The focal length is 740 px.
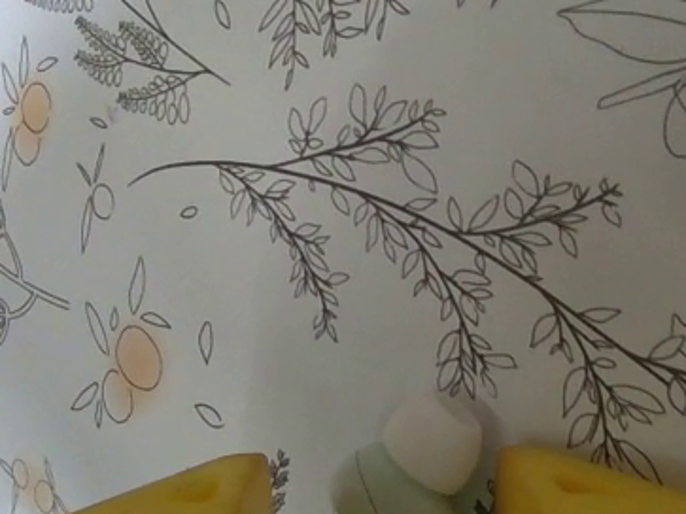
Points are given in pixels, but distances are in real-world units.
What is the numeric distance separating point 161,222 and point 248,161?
2.3cm

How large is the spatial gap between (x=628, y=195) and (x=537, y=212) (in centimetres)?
1.1

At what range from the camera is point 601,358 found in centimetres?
8.8

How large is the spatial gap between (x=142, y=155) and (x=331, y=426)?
6.0 cm

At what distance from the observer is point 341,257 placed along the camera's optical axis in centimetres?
11.0

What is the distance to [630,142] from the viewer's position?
85 millimetres

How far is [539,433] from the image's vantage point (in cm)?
9.3

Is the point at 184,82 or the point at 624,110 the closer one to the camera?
the point at 624,110

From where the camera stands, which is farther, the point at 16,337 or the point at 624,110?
the point at 16,337

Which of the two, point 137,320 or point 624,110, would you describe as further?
point 137,320

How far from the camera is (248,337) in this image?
0.399 feet

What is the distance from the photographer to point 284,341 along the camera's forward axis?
0.12m

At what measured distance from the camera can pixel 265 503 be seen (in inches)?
3.58

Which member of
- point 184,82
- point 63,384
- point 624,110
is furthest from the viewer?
point 63,384

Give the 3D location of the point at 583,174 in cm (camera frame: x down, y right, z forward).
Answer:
(-1.0, 2.9, 8.8)

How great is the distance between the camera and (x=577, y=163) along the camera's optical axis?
0.09 metres

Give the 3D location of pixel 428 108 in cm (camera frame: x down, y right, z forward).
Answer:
(-2.0, 1.2, 10.0)

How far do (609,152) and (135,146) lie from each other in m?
0.09

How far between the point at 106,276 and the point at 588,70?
97 mm

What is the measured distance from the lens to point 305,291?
11.4 centimetres

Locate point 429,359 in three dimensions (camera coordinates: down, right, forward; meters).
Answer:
(0.014, 0.012, 0.102)

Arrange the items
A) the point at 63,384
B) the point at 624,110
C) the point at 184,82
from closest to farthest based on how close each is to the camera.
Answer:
1. the point at 624,110
2. the point at 184,82
3. the point at 63,384

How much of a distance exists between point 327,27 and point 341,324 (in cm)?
4.4
